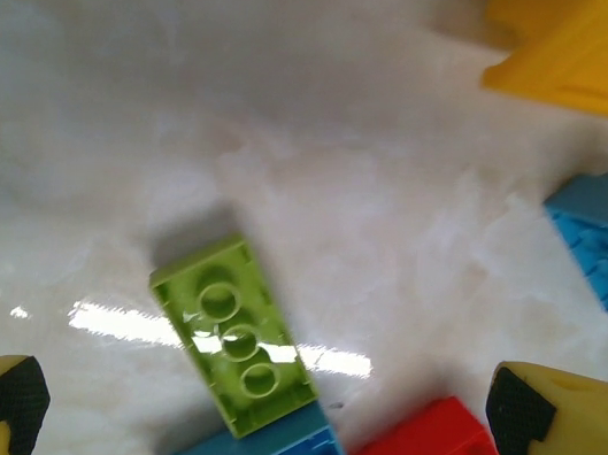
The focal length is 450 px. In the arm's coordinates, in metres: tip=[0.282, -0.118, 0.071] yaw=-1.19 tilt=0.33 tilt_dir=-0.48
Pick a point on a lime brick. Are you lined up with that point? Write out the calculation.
Lime brick: at (236, 333)
Going straight down, the gripper lands at: (226, 291)
Offset right in the picture: about 0.004 m
Offset up in the picture: about -0.017 m
Picture right, in the arm's axes = (cos(yaw), sin(yaw)) = (cos(-1.19), sin(-1.19)) = (0.372, -0.928)
Picture up, in the arm's axes = (-sin(yaw), cos(yaw)) = (0.928, 0.372)
Move = offset right * picture right + offset up * picture up = 0.004 * (0.372, -0.928) + (-0.017) * (0.928, 0.372) = (-0.014, -0.010) m
Target = tip + move = (0.282, -0.118) + (-0.014, -0.010) = (0.268, -0.128) m
Length of the move = sqrt((-0.014)^2 + (-0.010)^2) = 0.017 m
Lined up (within 0.02 m)? 0.017 < 0.02, so yes
